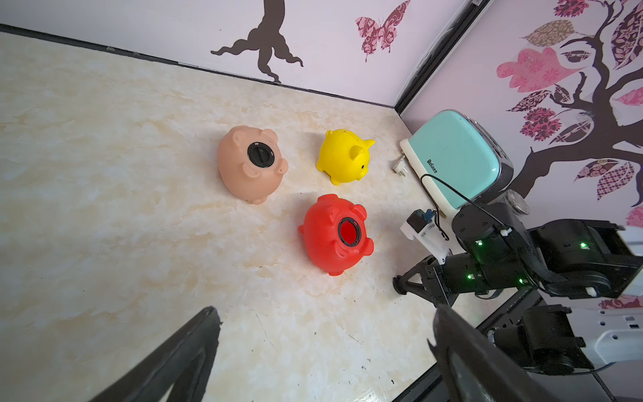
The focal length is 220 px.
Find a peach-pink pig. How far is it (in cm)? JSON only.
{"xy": [250, 163], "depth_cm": 33.8}
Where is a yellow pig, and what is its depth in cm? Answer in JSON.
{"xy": [345, 159], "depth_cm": 47.2}
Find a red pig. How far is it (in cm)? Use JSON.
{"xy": [333, 236], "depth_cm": 33.0}
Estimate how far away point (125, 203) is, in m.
0.322
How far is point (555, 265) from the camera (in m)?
0.279
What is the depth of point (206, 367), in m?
0.088
